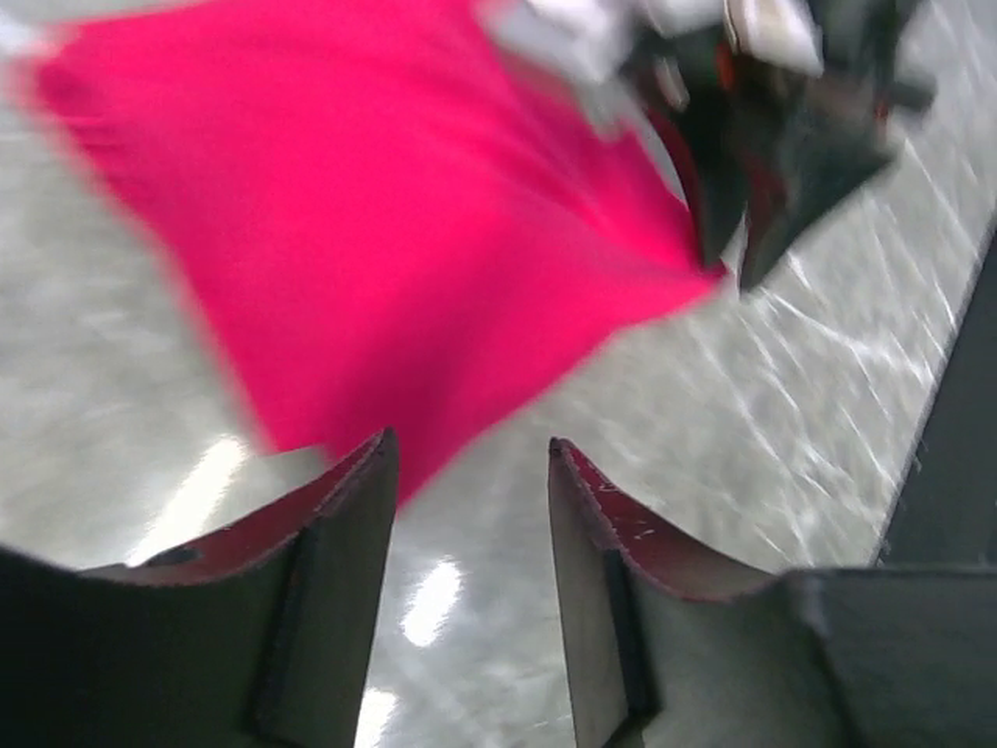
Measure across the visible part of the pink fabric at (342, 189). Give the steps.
Actual size ≈ 16.8 cm
Opposite edges: (191, 296), (507, 75)
Size in the image = √((507 − 191)² + (296 − 75)²) = 386 px
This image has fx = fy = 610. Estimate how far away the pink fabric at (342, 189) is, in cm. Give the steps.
Distance from the camera = focal length × actual size ÷ size in the image = 610 × 16.8 ÷ 386 = 26.5 cm
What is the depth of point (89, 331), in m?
0.230
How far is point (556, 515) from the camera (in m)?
0.129
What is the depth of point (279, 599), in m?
0.070
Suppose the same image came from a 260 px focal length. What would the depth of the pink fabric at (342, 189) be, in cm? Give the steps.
Distance from the camera = focal length × actual size ÷ size in the image = 260 × 16.8 ÷ 386 = 11.3 cm
